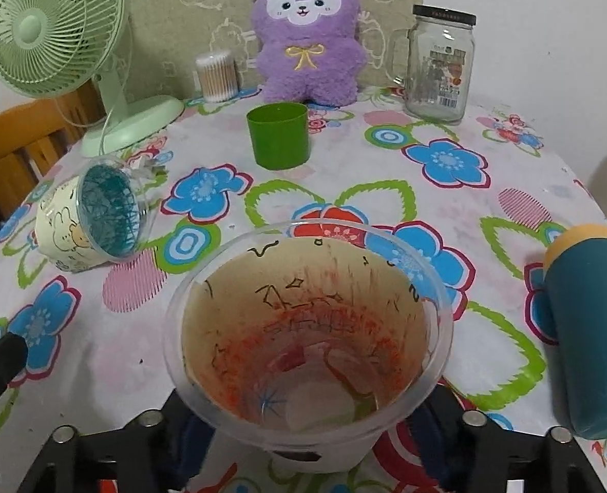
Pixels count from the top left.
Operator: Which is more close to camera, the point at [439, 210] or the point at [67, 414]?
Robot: point at [67, 414]
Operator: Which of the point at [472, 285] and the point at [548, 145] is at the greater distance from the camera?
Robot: point at [548, 145]
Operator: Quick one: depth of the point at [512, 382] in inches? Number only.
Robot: 4.8
